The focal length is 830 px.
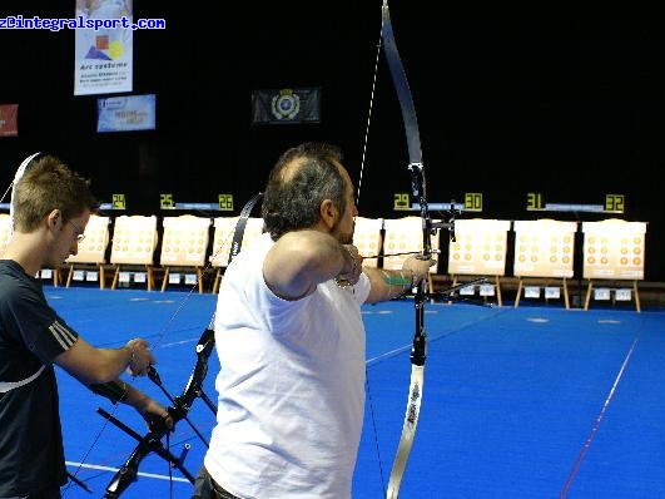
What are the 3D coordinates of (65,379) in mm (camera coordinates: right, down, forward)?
(-1607, 781, 5019)

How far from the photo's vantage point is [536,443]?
3.70 m

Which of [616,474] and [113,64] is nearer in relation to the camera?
[616,474]

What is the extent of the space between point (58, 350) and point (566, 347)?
5825 mm

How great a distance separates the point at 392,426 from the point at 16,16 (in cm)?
1387

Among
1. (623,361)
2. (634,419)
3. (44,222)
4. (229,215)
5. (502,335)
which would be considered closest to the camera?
(44,222)

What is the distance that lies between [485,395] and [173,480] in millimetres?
2153

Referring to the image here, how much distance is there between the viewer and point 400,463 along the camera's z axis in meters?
2.04

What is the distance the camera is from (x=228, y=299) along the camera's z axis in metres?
1.43

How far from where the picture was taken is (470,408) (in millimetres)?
4393

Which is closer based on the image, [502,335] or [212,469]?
[212,469]

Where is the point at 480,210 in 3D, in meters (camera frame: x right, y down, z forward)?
(2.13, -0.57, 12.00)

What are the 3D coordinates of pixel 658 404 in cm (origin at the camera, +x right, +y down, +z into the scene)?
(178, 84, 454)

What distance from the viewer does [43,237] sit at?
1.64 metres

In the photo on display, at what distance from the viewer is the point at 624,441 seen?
373 centimetres

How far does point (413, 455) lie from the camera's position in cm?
349

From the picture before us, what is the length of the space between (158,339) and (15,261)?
208 inches

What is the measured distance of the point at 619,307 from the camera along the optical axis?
11038mm

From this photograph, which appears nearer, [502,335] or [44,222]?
[44,222]

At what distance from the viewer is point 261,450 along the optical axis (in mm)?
1368

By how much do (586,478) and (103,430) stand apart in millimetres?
2079

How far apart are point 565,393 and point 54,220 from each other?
12.6ft

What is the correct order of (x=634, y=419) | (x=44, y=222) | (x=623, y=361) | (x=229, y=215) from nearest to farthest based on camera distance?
(x=44, y=222) → (x=634, y=419) → (x=623, y=361) → (x=229, y=215)
